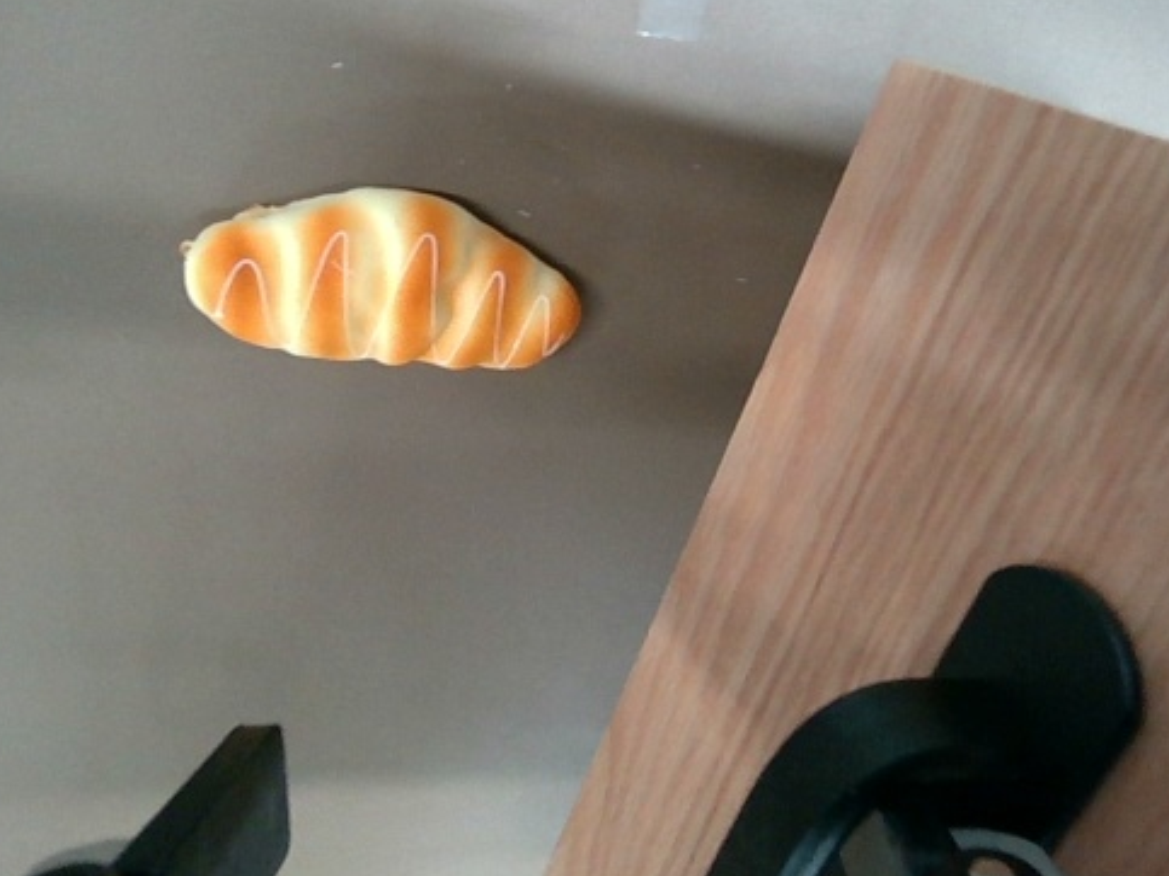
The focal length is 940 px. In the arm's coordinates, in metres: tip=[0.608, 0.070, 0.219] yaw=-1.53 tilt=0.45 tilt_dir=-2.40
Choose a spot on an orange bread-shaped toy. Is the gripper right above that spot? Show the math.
Orange bread-shaped toy: at (383, 279)
Going straight down, the gripper lands at: (424, 297)
Offset right in the image ≈ -0.013 m
Offset up in the image ≈ 0.009 m
Image right, in the arm's axes = (cos(yaw), sin(yaw)) = (cos(-1.53), sin(-1.53)) = (0.041, -0.999)
Image up, in the arm's axes = (-sin(yaw), cos(yaw)) = (0.999, 0.041)
Move = offset right × image right + offset up × image up = -0.013 × (0.041, -0.999) + 0.009 × (0.999, 0.041) = (0.008, 0.013) m
New position = tip + move = (0.608, 0.070) + (0.008, 0.013) = (0.616, 0.083) m
Length of the move = √(0.008² + 0.013²) = 0.015 m
Lined up (within 0.02 m)? 0.015 < 0.02, so yes
